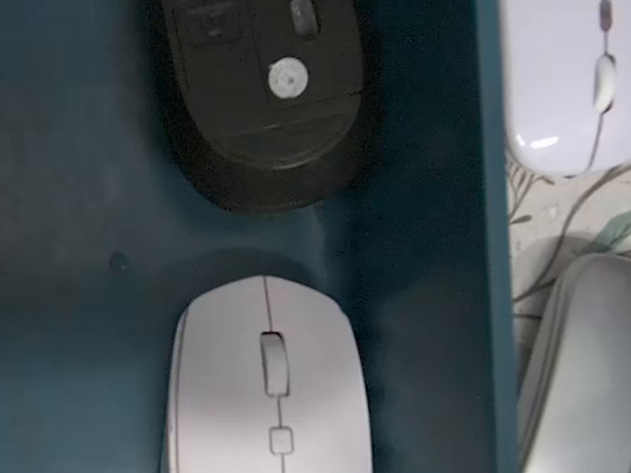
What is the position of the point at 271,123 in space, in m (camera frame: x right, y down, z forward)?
(-0.013, -0.027, 0.156)

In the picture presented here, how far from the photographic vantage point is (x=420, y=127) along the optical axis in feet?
0.518

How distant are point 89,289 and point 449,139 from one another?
103mm

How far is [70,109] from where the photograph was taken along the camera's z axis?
167 mm

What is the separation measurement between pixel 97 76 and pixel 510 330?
0.127 metres

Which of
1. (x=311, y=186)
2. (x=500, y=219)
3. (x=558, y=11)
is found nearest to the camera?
(x=500, y=219)

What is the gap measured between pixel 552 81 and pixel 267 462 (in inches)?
5.39

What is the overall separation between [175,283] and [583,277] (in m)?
0.126

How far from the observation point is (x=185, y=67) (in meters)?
0.151

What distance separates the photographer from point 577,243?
230 millimetres

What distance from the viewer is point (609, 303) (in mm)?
207

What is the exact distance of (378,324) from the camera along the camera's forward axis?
0.176m

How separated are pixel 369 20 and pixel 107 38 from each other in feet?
0.246

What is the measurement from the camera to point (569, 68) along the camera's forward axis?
20.6 centimetres

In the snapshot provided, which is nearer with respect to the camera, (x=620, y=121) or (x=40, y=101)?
(x=40, y=101)

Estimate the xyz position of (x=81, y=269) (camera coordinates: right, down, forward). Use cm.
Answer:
(-7.0, 0.9, 16.4)

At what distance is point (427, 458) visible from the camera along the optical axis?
6.23 inches

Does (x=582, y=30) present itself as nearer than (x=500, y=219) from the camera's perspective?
No

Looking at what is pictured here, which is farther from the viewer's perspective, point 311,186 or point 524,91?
point 524,91

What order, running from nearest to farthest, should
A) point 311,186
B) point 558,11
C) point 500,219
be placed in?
point 500,219 < point 311,186 < point 558,11

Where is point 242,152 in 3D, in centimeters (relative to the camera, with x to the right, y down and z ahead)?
(-2.0, -2.0, 15.4)

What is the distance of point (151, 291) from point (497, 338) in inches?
3.64

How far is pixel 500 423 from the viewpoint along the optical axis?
0.455ft
